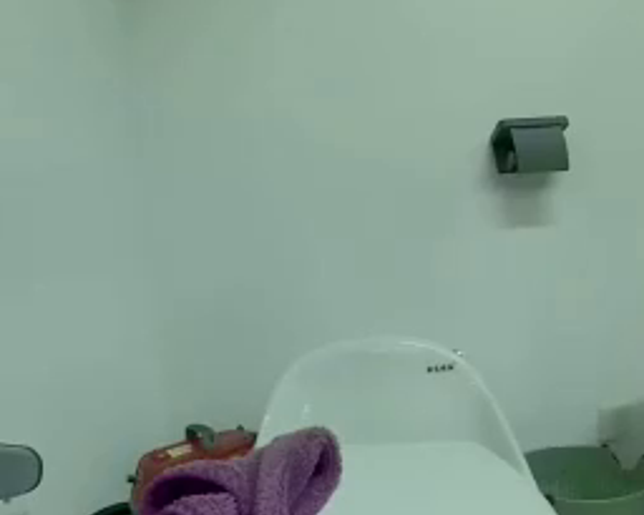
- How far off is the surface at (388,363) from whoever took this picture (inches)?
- It's roughly 26.3 inches from the lens.
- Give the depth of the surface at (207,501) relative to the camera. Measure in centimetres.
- Approximately 8.1 centimetres.
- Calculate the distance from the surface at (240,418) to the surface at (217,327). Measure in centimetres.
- approx 27.7 centimetres
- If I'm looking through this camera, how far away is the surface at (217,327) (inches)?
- 41.9 inches or so.
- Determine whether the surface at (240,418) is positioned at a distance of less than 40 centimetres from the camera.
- No
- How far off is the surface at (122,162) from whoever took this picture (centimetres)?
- Roughly 110.5 centimetres from the viewpoint.
